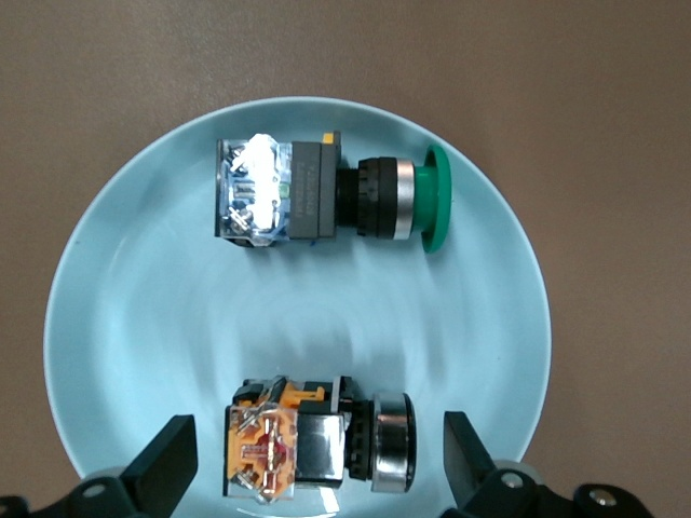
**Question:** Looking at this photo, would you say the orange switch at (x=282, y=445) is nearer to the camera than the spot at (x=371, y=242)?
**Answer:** yes

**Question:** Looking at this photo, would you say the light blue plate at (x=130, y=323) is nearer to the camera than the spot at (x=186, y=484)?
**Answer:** no

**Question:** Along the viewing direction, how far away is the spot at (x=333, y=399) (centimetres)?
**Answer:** 15.0 cm, roughly.

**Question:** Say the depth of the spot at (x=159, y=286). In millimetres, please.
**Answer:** Approximately 165 mm.

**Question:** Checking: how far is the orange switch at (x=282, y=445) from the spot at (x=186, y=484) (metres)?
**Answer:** Roughly 0.035 m in a straight line.

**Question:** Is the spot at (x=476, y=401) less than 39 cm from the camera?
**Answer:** yes

